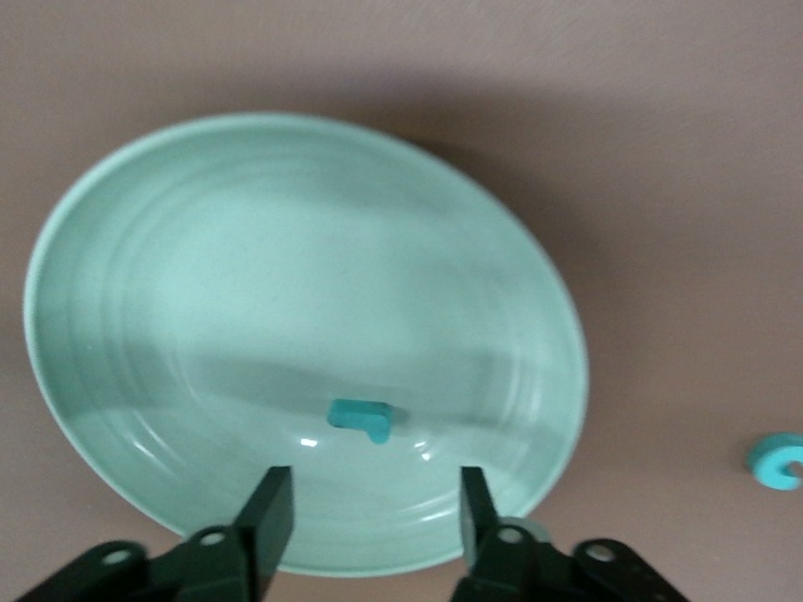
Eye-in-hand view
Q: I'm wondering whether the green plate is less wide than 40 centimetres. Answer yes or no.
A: Yes.
